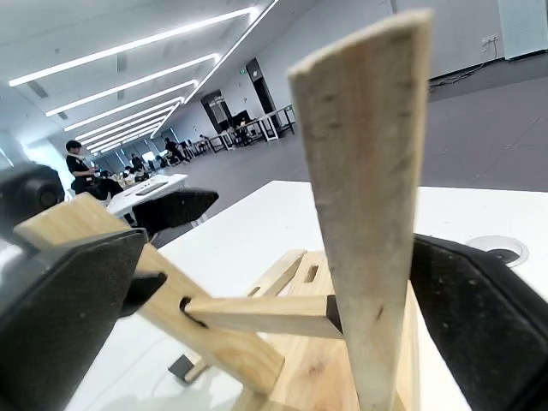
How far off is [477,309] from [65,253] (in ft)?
0.34

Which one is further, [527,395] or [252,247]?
[252,247]

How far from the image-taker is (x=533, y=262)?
250 mm

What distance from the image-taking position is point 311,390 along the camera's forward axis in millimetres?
205

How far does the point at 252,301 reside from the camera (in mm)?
160

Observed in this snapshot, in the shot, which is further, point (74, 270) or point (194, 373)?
point (194, 373)

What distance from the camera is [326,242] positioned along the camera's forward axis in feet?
0.21

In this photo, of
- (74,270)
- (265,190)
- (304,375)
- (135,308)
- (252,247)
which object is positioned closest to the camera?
(74,270)

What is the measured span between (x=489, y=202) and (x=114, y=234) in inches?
17.23

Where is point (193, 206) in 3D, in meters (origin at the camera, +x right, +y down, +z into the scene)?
(-0.067, -0.011, 0.216)

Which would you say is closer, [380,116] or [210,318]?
[380,116]

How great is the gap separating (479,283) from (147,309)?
0.17m

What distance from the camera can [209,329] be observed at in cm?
19.4

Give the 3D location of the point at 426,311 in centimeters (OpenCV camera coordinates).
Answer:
(4.7, 2.8, 7.9)

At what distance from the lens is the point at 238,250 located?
1.764ft

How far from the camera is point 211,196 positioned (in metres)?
0.22

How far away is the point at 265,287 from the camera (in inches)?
10.72

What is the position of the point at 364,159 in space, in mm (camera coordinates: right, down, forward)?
(17, -11, 48)

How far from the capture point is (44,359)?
57 mm

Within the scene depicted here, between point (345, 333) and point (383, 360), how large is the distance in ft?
0.06

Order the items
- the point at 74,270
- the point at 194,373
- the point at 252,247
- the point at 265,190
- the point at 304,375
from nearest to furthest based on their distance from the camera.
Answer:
the point at 74,270, the point at 304,375, the point at 194,373, the point at 252,247, the point at 265,190

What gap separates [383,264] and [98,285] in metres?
0.08
